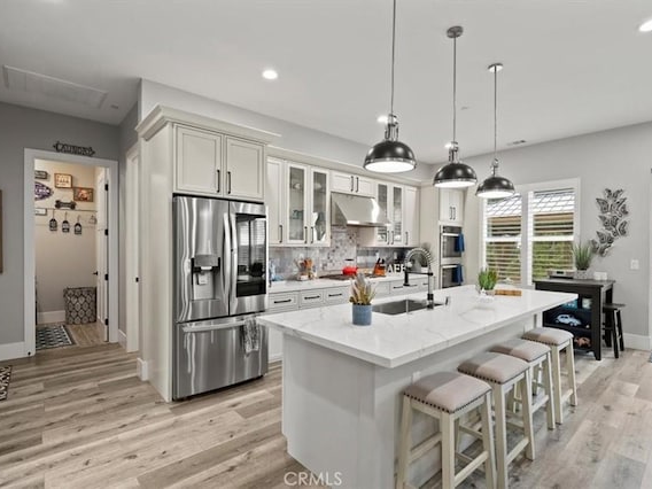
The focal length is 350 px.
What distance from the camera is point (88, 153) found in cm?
453

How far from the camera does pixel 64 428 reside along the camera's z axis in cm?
259

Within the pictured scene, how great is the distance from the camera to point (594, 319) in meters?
4.32

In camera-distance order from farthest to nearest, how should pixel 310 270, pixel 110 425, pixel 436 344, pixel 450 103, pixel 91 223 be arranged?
pixel 91 223 → pixel 310 270 → pixel 450 103 → pixel 110 425 → pixel 436 344

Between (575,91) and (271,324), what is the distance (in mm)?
3914

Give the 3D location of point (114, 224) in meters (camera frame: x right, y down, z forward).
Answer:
(-2.86, -0.27, 4.71)

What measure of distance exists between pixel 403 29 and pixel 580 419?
130 inches

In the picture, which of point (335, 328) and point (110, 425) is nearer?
point (335, 328)

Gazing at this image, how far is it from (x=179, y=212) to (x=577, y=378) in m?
4.25

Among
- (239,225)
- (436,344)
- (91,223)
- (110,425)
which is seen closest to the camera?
(436,344)

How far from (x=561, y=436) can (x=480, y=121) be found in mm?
3593

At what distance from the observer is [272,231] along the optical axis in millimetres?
4302

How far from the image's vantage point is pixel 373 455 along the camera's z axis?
1755mm

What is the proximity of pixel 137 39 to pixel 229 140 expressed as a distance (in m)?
1.03

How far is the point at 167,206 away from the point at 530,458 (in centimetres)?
328

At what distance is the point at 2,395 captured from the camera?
10.2 feet

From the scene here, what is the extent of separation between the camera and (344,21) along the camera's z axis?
2.56m

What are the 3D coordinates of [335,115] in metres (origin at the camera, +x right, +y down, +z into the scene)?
(0.12, -1.61, 4.42)

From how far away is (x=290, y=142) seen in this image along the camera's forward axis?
4.69 m

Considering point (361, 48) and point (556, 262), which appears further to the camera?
point (556, 262)

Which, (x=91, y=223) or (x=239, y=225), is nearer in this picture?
(x=239, y=225)

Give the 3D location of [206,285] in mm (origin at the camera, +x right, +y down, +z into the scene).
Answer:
(-1076, 365, 3146)

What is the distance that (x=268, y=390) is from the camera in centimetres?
331
